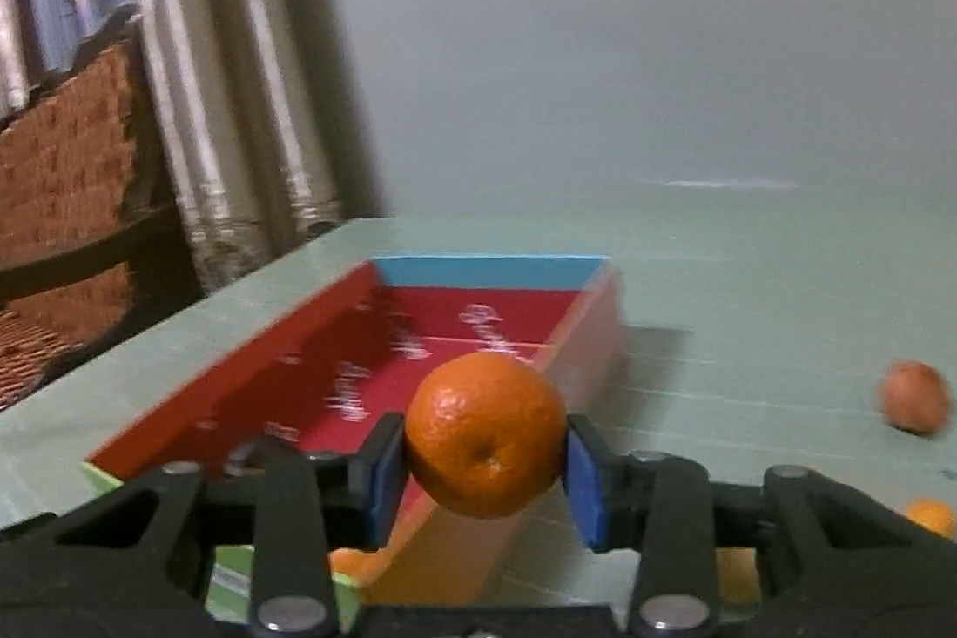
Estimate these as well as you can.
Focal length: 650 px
Q1. Length of the straight line joining the small orange fruit at (484, 419) and the brown fruit at (915, 396)? Use a full sentence.
A1. The small orange fruit at (484, 419) and the brown fruit at (915, 396) are 209 mm apart.

Q2. depth of the brown fruit at (915, 396)
Use a full sentence.
A2. The camera depth at the brown fruit at (915, 396) is 224 mm.

Q3. Does a 49 mm opening suffice to grasp the small orange fruit at (484, 419) across its width?
A3. yes

